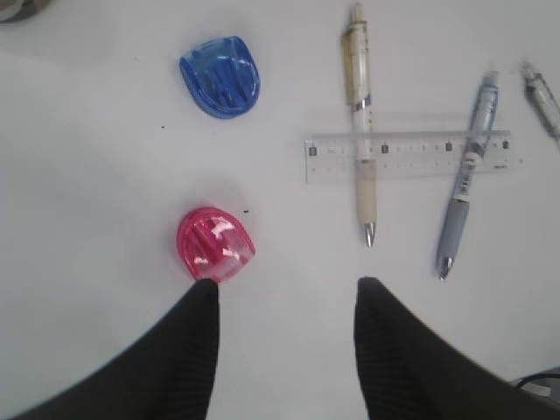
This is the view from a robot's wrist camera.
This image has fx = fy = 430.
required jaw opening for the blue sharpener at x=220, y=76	1.5 inches.
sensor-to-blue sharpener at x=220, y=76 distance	8.8 inches.
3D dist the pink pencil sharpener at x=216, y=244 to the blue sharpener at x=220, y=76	3.5 inches.
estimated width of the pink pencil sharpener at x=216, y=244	1.4 inches.
